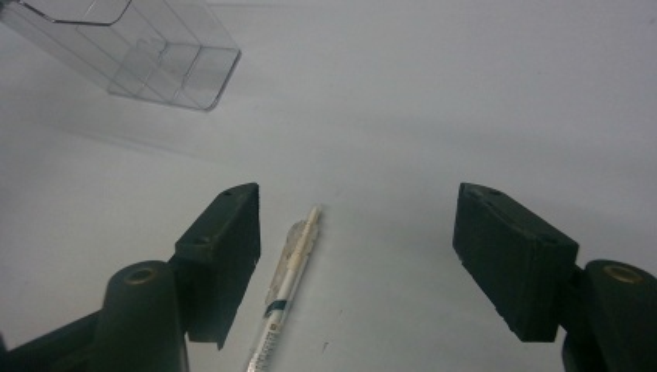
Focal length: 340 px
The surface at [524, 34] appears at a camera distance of 8 inches.
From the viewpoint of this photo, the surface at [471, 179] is 7 inches away.
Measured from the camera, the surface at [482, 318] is 6 inches away.
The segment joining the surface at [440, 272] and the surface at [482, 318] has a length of 1 inch.
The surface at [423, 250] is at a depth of 7 inches.
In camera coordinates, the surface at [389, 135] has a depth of 8 inches.
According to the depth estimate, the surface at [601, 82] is 7 inches from the camera.
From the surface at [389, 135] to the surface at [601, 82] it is 4 inches.
